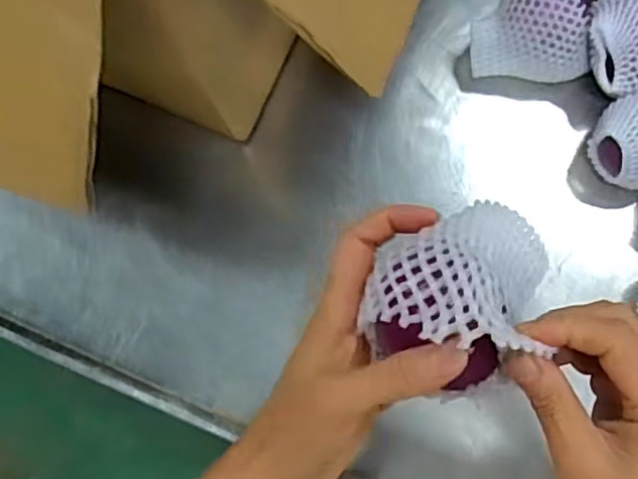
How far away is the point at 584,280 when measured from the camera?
53.2 cm

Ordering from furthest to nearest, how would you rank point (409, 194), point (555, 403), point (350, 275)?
point (409, 194) → point (350, 275) → point (555, 403)

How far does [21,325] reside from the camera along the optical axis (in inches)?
22.51

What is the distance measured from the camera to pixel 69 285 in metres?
0.57

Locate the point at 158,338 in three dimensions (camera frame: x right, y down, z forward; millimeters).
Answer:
(-121, 82, 561)

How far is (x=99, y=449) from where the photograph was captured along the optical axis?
1339 millimetres

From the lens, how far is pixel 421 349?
10.35 inches

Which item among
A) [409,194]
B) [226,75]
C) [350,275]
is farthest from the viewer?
[409,194]

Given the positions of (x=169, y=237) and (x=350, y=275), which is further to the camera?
(x=169, y=237)

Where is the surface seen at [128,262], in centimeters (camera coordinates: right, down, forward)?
(-14.3, 2.3, 57.3)

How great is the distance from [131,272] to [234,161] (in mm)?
121

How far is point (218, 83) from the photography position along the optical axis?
0.50m

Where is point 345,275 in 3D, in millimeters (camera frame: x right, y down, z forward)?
(13, 17, 304)

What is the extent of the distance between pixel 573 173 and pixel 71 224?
1.349ft

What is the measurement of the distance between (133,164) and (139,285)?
0.306 ft

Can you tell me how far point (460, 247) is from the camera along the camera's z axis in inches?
11.24

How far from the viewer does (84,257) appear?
1.890ft

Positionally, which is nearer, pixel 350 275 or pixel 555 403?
pixel 555 403

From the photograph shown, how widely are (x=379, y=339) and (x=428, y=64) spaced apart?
353 mm

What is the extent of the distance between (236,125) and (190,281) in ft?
0.42

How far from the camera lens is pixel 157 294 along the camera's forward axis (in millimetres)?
568

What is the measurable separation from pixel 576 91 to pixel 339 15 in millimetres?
276
